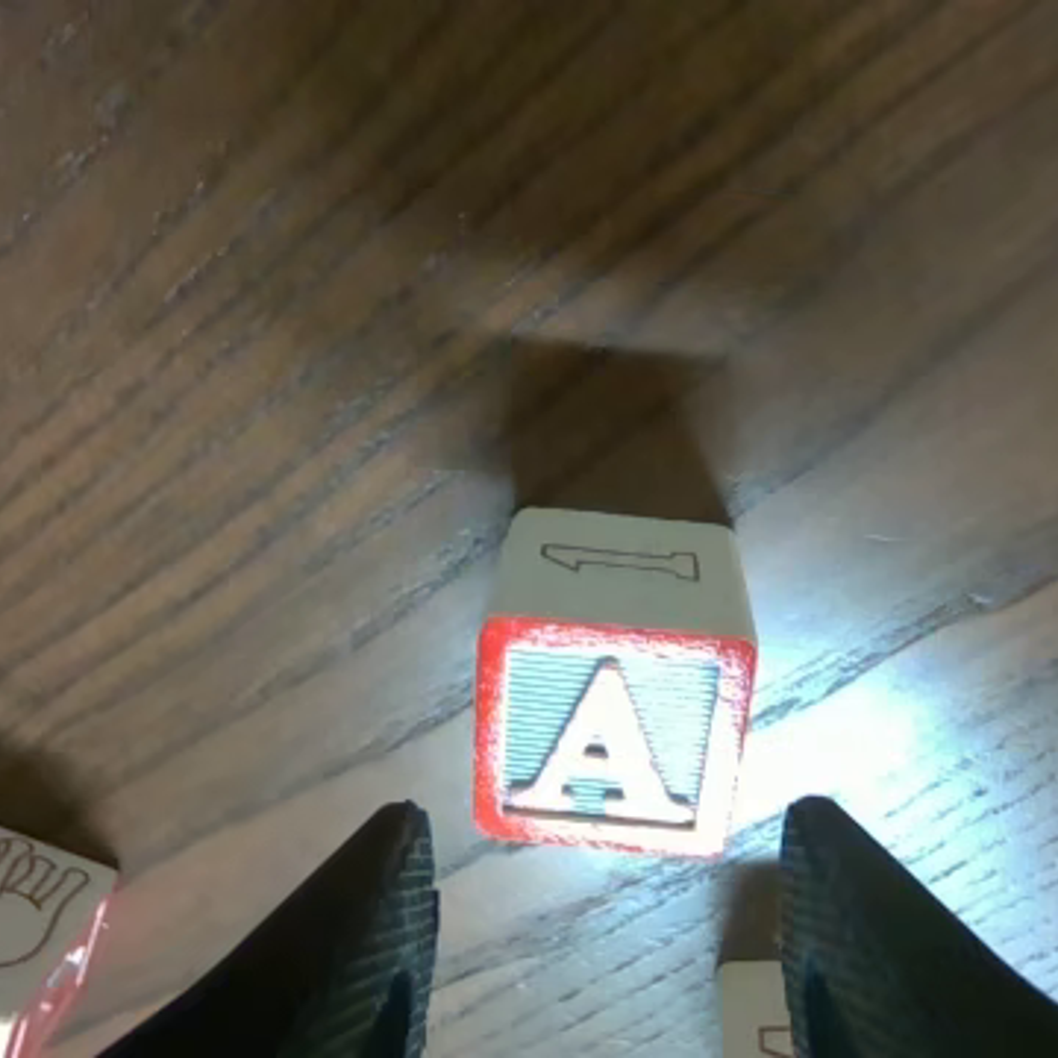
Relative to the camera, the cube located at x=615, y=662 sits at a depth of 0.101 m.
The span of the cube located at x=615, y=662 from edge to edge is 0.029 m.
